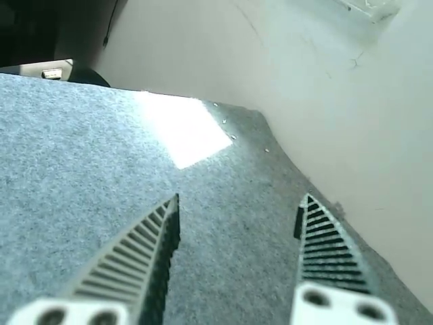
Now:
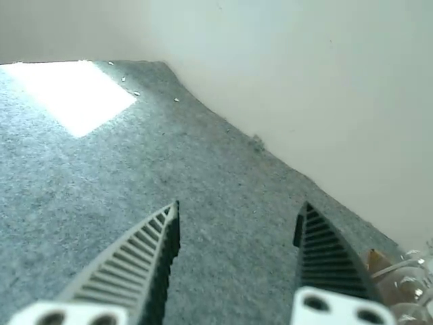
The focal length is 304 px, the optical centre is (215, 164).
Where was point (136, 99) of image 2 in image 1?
[232, 142]
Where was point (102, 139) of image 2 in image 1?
[200, 173]
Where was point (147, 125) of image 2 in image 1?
[238, 169]
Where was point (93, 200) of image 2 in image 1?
[186, 230]
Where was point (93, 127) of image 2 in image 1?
[194, 161]
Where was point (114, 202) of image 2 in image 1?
[202, 236]
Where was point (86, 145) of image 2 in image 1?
[187, 176]
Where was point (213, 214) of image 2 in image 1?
[287, 274]
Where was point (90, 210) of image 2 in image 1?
[183, 239]
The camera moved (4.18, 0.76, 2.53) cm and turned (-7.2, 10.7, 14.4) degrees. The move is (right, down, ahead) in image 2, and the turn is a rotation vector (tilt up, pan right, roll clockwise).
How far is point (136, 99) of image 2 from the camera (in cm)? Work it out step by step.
Same point in image 1: (232, 142)
Lens distortion: small
Corrected for the turn = (232, 142) rotated by (7.2, -10.7, -14.4) degrees = (164, 107)
Disparity in x = 164 − 136 = 28 px
Pixels from centre = 164 − 215 = -51 px
Depth = (focal length × move right − pixels from centre × move ahead) ÷ disparity = (304 × 4.18 − (-51) × 2.53) ÷ 28 = (1270.72 − (-129.03)) ÷ 28 = 1399.75 ÷ 28 = 50.0 cm
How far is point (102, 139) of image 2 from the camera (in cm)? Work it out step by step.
Same point in image 1: (200, 173)
Lens distortion: small
Corrected for the turn = (200, 173) rotated by (7.2, -10.7, -14.4) degrees = (140, 146)
Disparity in x = 140 − 102 = 38 px
Pixels from centre = 140 − 215 = -75 px
Depth = (focal length × move right − pixels from centre × move ahead) ÷ disparity = (304 × 4.18 − (-75) × 2.53) ÷ 38 = (1270.72 − (-189.75)) ÷ 38 = 1460.47 ÷ 38 = 38.4 cm
